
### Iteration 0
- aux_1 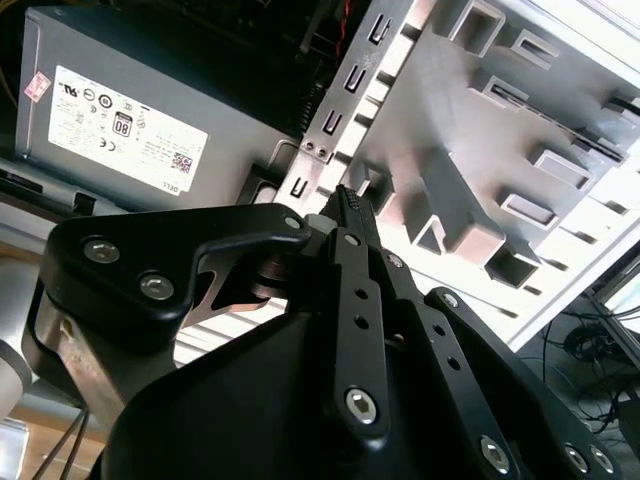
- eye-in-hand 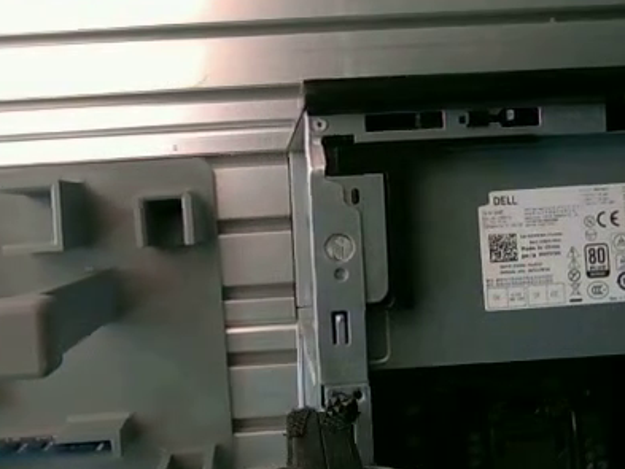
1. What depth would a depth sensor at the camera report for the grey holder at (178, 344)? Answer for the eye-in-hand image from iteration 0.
37.3 cm
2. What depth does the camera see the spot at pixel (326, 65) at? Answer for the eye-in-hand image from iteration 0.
37.8 cm

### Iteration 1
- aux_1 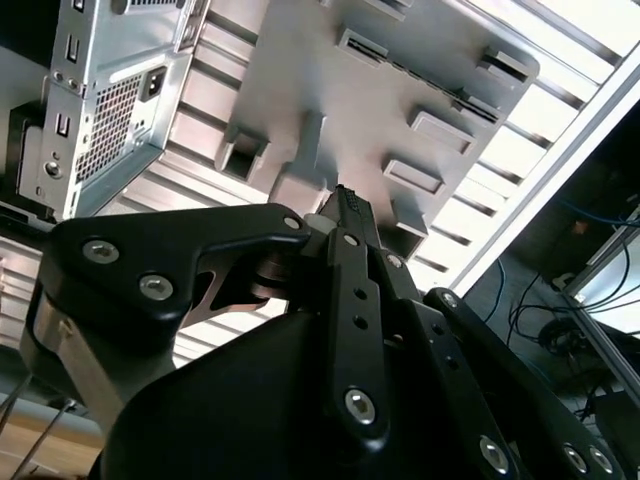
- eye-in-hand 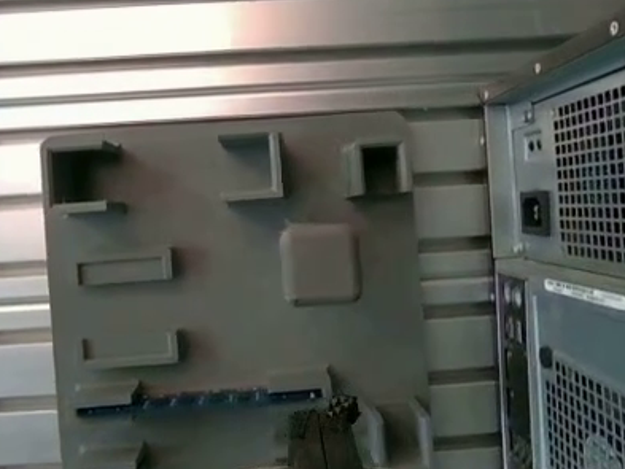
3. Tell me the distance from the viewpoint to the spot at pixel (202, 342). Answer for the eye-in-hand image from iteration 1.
37.0 cm
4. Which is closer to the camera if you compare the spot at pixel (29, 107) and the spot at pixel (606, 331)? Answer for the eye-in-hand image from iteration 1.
the spot at pixel (606, 331)
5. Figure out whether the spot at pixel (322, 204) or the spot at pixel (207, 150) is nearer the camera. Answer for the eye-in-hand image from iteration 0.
the spot at pixel (322, 204)
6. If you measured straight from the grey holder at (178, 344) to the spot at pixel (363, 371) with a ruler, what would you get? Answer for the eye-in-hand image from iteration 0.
18.7 cm
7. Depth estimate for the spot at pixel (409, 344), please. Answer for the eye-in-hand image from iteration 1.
38.1 cm
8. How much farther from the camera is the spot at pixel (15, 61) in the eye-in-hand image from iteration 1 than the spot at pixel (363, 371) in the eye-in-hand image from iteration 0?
15.0 cm
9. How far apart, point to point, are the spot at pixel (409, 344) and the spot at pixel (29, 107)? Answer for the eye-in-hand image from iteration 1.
26.8 cm
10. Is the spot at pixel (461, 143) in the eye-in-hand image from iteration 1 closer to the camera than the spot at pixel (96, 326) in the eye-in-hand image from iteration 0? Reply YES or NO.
NO
